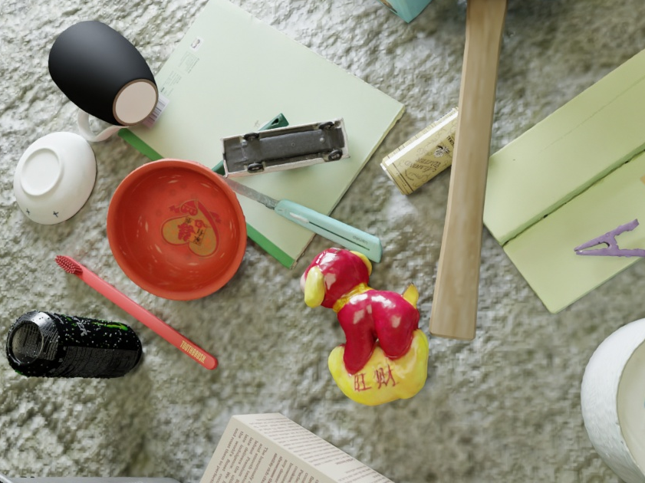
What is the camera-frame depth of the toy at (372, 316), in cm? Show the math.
Edges: (332, 247), (389, 402)
Actual size parallel to the image plane ~ 13.4 cm
Size in the image = sqrt((389 - 332)**2 + (402 - 247)**2) = 165 px
Focal length ~ 700 px
Distance = focal length * actual size / size in the image = 700 * 13.4 / 165 = 56.8 cm
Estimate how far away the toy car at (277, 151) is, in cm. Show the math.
Edges: (223, 158), (346, 138)
Actual size parallel to the image plane ~ 11.2 cm
Size in the image = sqrt((346 - 223)**2 + (158 - 138)**2) = 125 px
Distance = focal length * actual size / size in the image = 700 * 11.2 / 125 = 62.7 cm
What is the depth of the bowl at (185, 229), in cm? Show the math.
Edges: (179, 159), (179, 301)
Actual size parallel to the image plane ~ 13.0 cm
Size in the image = 301 - 159 = 142 px
Distance = focal length * actual size / size in the image = 700 * 13.0 / 142 = 64.1 cm
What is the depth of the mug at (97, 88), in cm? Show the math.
Edges: (75, 23), (129, 126)
Actual size parallel to the image plane ~ 11.8 cm
Size in the image = sqrt((129 - 75)**2 + (126 - 23)**2) = 116 px
Distance = focal length * actual size / size in the image = 700 * 11.8 / 116 = 71.2 cm
